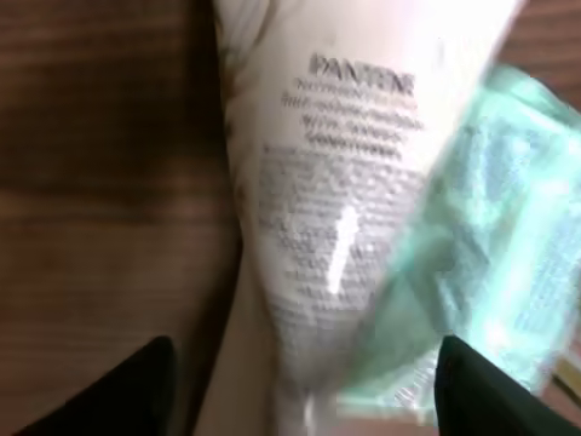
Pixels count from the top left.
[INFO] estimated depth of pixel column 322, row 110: 7.8cm
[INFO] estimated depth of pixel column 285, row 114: 7.8cm
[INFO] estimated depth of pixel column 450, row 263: 11.4cm
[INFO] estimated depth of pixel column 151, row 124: 11.9cm
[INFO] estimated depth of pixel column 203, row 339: 14.3cm
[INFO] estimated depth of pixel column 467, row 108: 9.2cm
